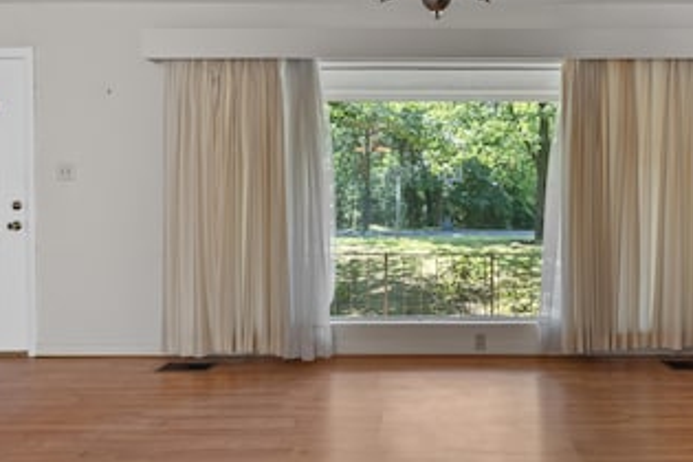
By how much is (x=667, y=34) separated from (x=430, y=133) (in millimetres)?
1774

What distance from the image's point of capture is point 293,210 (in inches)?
170

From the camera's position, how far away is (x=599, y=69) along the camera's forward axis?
3920 millimetres

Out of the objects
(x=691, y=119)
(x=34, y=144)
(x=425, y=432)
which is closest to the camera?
(x=425, y=432)

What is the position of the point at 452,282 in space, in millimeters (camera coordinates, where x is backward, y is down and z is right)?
(-4483, 377, 813)

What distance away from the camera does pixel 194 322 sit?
14.4 feet

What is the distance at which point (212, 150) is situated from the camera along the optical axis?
14.2ft

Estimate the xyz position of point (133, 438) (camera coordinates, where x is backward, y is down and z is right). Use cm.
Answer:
(-310, 97, -97)

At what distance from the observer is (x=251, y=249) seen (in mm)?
4319

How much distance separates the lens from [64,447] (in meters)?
3.04

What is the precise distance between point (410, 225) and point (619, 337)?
1.68m

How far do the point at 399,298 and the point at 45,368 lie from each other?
2377 millimetres

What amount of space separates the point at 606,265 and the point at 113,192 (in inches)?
137

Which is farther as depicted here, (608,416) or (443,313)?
(443,313)

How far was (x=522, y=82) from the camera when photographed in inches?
165

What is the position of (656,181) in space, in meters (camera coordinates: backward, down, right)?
(-3.88, -0.34, 2.13)

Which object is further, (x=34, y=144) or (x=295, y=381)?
(x=34, y=144)

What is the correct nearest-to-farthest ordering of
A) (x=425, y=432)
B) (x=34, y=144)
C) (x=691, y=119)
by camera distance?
(x=425, y=432) < (x=691, y=119) < (x=34, y=144)

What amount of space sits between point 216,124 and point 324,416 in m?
2.14

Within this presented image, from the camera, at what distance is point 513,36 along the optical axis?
3998mm

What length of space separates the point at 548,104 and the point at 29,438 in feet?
11.9

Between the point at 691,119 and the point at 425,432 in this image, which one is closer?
the point at 425,432

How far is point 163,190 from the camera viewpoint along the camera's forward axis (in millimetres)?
4463
